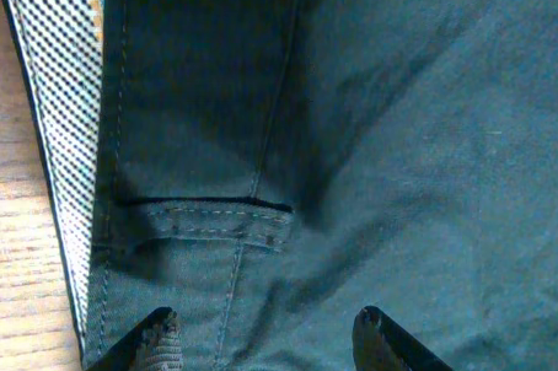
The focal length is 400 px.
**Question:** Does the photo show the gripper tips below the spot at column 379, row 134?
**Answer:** yes

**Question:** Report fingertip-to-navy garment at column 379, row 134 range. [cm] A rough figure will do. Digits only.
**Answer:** 7

